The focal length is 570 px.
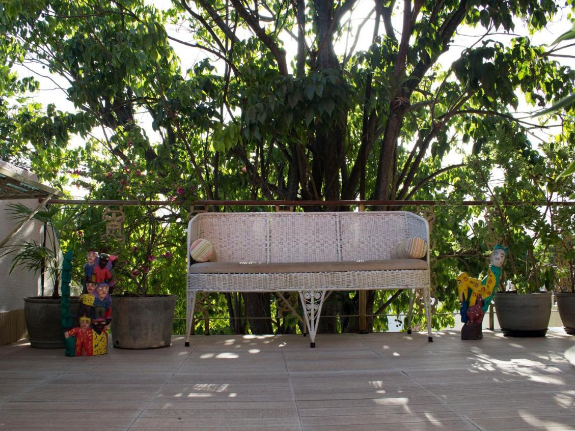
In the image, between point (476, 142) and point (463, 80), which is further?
point (476, 142)

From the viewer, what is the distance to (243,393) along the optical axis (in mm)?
2378

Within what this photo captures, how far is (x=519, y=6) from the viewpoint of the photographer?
4.65 m

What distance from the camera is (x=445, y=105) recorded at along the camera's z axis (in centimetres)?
659

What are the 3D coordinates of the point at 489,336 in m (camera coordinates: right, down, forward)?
(1.48, 0.88, 4.13)

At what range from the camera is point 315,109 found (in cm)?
404

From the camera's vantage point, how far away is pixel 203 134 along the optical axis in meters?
6.96

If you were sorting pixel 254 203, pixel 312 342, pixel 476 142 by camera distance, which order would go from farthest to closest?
pixel 476 142
pixel 254 203
pixel 312 342

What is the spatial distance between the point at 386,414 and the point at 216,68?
15.6 ft

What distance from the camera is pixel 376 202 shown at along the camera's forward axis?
4.51 meters

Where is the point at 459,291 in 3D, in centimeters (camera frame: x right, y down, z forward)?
(120, 54, 396)

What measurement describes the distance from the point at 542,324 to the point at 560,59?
3166mm

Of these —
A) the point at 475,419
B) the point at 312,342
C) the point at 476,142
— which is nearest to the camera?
the point at 475,419

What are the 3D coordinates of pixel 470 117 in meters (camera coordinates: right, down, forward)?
(2.13, -1.14, 6.57)

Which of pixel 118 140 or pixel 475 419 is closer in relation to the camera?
pixel 475 419

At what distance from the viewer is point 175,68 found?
7188mm

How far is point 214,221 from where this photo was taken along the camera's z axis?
441 centimetres

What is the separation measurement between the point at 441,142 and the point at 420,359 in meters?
2.97

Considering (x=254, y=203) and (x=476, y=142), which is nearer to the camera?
(x=254, y=203)

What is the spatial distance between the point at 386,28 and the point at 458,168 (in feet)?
7.21

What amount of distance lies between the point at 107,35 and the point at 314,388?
416 cm

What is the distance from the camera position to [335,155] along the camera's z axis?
18.0 ft

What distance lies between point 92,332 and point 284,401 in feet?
5.17
